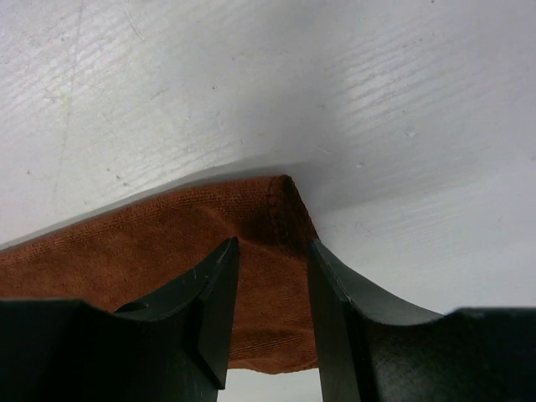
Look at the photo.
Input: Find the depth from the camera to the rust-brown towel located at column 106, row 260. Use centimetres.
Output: 18.0
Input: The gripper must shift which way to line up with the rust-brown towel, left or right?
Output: left
